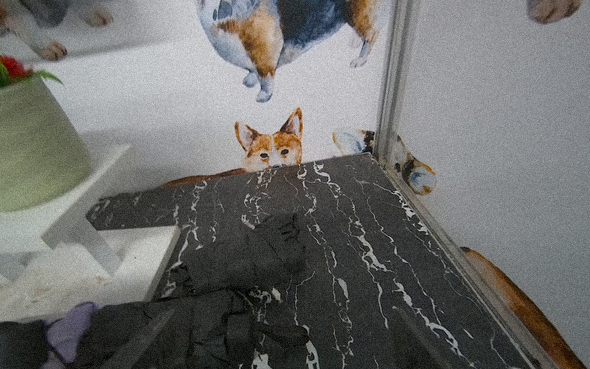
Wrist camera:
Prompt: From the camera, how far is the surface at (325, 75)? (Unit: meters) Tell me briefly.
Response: It's roughly 0.484m from the lens.

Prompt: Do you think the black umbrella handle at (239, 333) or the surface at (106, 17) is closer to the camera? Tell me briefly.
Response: The black umbrella handle at (239, 333), I think.

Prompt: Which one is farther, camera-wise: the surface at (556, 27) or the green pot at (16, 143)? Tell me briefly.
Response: The surface at (556, 27) is further away.

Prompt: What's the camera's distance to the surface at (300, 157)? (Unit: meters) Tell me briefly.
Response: It's 0.566m away.

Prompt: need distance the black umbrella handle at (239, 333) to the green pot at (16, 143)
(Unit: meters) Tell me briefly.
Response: Just about 0.250m.

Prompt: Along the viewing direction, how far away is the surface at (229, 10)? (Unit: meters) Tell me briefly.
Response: The camera is 0.398m from the surface at (229, 10).

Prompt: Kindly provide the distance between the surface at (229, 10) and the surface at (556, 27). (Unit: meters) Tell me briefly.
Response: Best guess: 0.410m.

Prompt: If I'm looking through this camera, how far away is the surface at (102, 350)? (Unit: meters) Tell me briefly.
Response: Around 0.217m.

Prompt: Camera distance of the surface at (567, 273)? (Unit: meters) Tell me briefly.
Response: Around 0.248m.

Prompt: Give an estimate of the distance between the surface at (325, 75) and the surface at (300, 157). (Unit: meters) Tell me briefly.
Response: approx 0.172m

